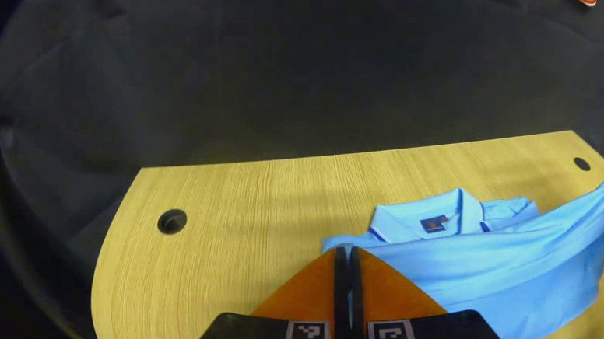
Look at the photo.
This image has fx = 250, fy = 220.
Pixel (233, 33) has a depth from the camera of 23cm.
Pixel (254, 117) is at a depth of 33cm.
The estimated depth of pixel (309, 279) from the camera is 11cm.
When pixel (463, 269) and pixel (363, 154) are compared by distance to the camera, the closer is pixel (463, 269).
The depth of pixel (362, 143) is 38cm.
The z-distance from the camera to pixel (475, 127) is 36cm.
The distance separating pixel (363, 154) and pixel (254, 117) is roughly 20cm.
